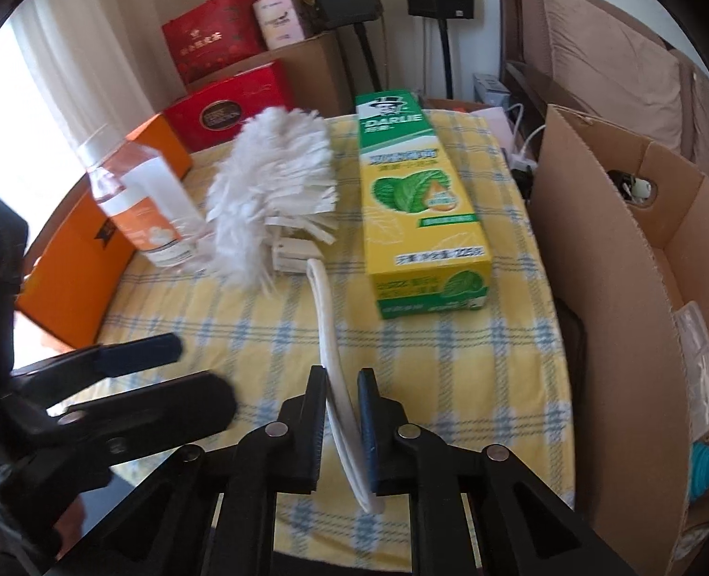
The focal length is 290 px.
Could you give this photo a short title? Robot gripper reaching for a duster
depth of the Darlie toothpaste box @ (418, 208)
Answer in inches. 5.3
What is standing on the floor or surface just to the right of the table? An open brown cardboard box is just to the right of the table.
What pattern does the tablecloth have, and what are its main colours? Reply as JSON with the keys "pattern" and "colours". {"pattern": "plaid", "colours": ["yellow", "blue", "white"]}
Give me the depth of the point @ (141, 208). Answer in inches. 5.6
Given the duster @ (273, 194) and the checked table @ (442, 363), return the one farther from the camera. duster
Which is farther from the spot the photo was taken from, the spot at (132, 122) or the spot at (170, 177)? spot at (132, 122)
